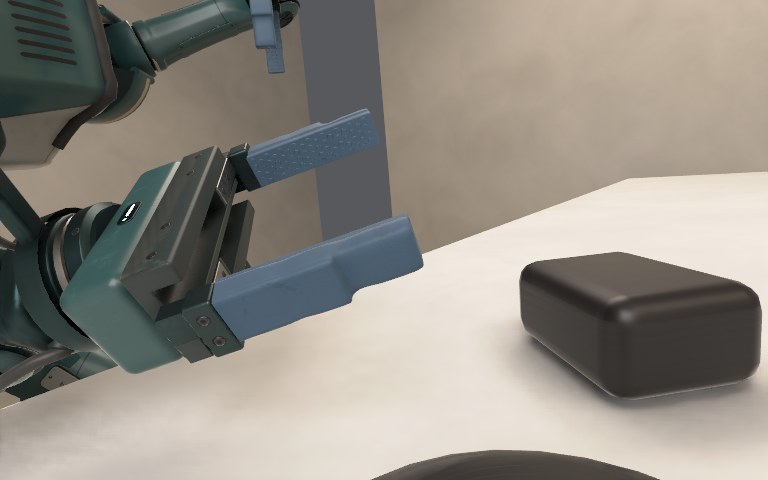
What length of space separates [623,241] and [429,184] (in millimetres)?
2650

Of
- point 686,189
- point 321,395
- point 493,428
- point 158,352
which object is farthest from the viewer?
point 686,189

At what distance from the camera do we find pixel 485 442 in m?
0.20

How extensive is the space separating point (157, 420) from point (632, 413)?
232 millimetres

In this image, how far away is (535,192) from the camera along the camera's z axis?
9.115 feet

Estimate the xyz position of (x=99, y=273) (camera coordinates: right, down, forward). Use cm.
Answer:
(-10.6, 1.2, 17.1)

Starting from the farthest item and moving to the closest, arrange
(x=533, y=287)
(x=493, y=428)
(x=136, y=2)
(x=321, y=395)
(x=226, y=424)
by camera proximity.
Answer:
(x=136, y=2), (x=533, y=287), (x=321, y=395), (x=226, y=424), (x=493, y=428)

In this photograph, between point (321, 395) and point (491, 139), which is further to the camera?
point (491, 139)

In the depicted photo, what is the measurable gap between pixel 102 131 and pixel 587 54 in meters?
2.99

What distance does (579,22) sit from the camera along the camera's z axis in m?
2.48

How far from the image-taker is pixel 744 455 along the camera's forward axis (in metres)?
0.17

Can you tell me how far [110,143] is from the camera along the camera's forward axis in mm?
3047

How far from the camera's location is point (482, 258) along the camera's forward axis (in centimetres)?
56.5

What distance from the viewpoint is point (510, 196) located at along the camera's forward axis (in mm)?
2877

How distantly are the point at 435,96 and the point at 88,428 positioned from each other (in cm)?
306.2

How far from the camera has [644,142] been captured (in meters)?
2.39

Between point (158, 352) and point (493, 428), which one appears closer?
point (158, 352)

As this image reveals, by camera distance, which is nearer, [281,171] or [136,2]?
[281,171]

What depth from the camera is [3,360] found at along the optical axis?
0.21 meters

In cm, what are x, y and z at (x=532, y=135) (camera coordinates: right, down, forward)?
(88.0, -61.9, 273.0)

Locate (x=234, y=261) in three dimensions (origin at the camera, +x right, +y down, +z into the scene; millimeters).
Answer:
(-72, 10, 223)

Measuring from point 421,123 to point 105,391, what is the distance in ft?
10.02

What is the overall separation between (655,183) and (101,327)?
161.4 centimetres
